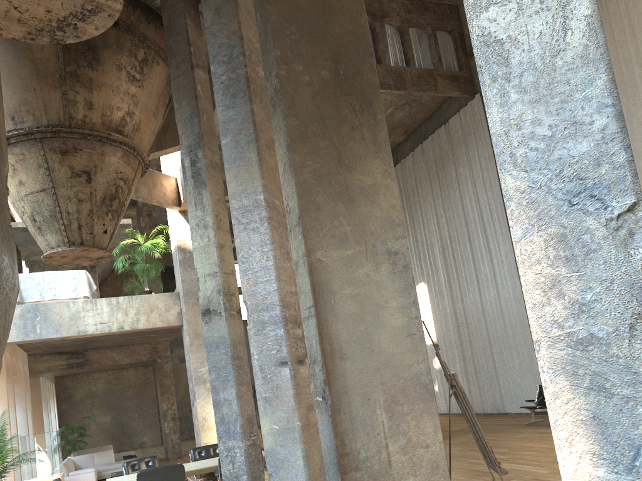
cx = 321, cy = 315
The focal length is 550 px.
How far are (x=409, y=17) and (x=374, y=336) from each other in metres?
12.9

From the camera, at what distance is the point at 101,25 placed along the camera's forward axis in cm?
291

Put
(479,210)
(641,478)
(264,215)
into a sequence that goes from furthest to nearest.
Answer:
(479,210) → (264,215) → (641,478)

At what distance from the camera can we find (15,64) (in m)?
5.93

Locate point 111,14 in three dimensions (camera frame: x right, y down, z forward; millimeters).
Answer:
(-1079, -1546, 2834)

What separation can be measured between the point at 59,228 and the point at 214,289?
2223 mm

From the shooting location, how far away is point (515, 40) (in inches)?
60.2

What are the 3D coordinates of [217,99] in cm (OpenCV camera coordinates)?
(-81, -169, 433)

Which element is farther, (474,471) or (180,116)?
(474,471)

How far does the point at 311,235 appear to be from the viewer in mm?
5045

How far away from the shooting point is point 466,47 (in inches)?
606

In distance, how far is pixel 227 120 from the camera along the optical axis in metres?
4.28

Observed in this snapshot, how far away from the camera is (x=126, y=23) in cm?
633

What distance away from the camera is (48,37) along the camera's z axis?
293 cm

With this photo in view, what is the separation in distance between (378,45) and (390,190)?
1066 cm

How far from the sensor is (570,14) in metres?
1.48

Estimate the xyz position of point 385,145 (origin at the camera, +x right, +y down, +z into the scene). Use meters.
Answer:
(0.64, -1.70, 5.51)

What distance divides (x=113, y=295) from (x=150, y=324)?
16.6 m

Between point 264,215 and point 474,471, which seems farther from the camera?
point 474,471

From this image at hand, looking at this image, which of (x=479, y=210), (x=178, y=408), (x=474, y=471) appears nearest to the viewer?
(x=474, y=471)

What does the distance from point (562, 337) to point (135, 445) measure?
2678cm

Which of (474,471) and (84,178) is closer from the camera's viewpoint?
(84,178)

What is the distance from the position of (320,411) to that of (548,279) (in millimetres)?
3729
